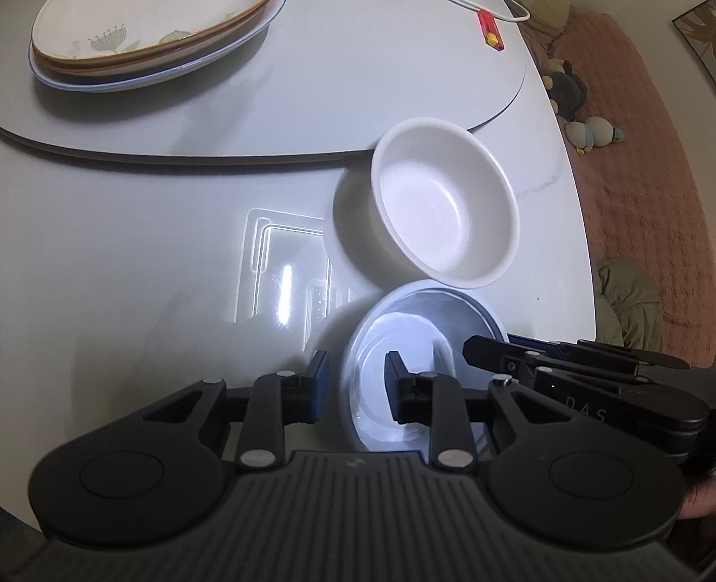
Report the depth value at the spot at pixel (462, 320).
Somewhere near 20.8 centimeters.
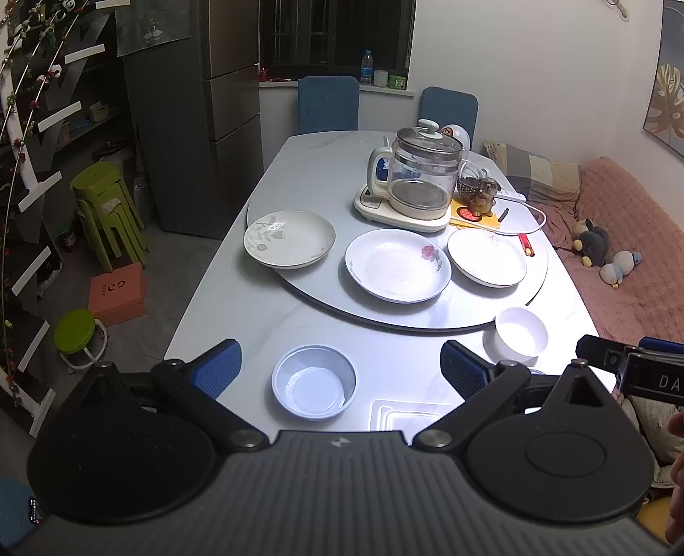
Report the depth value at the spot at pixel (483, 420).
Somewhere near 6.5 centimeters.
